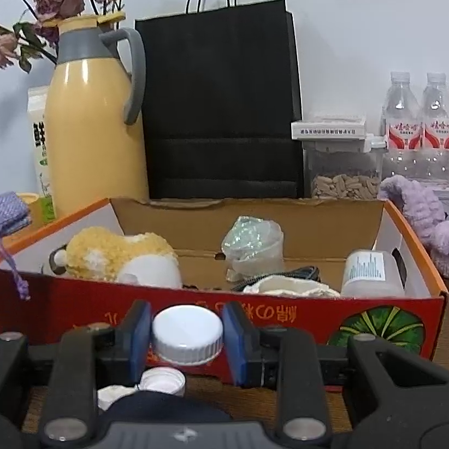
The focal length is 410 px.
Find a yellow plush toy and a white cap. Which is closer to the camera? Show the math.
Yellow plush toy: pixel (96, 254), depth ≈ 34.5 cm
White cap: pixel (187, 334), depth ≈ 11.9 cm
Depths: 11.9 < 34.5
Answer: white cap
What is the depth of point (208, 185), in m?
0.62
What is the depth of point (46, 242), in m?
0.37
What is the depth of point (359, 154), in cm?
50.6
